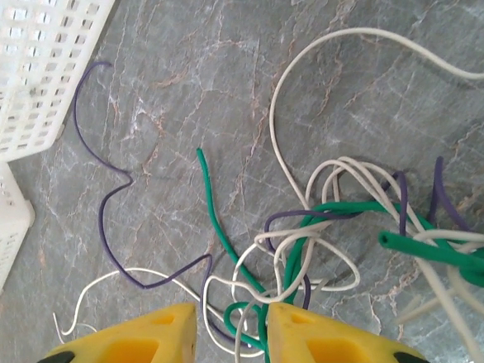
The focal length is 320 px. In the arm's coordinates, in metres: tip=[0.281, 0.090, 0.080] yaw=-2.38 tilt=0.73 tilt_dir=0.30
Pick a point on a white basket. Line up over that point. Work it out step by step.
White basket: pixel (28, 49)
Where the gripper would land: (324, 256)
Gap right in the image ≈ -0.148 m
Gap up in the image ≈ 0.101 m
Image right, in the arm's axes = (cos(yaw), sin(yaw)) = (cos(-2.38), sin(-2.38)) = (-0.724, -0.690)
Image up, in the arm's axes = (-sin(yaw), cos(yaw)) = (0.690, -0.724)
Move = gap right × image right + gap up × image up = -0.148 × (-0.724, -0.690) + 0.101 × (0.690, -0.724) = (0.177, 0.029) m
New position = tip + move = (0.281, 0.090) + (0.177, 0.029) = (0.458, 0.119) m
Distance to move = √(0.177² + 0.029²) = 0.179 m
Already lined up (within 0.02 m)? 0.179 ≥ 0.02, so no
